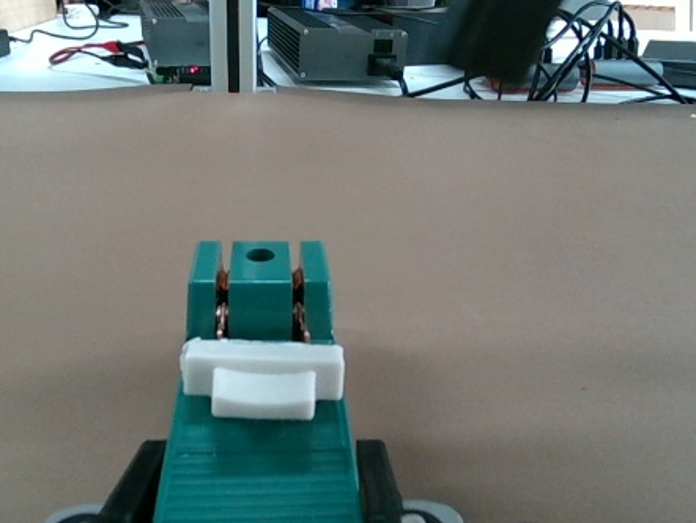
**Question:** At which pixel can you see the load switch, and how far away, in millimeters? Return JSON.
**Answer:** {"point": [257, 471], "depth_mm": 131}

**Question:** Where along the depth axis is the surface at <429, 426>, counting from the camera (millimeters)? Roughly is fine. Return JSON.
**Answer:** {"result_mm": 192}

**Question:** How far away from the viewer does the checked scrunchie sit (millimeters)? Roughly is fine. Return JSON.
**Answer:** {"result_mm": null}

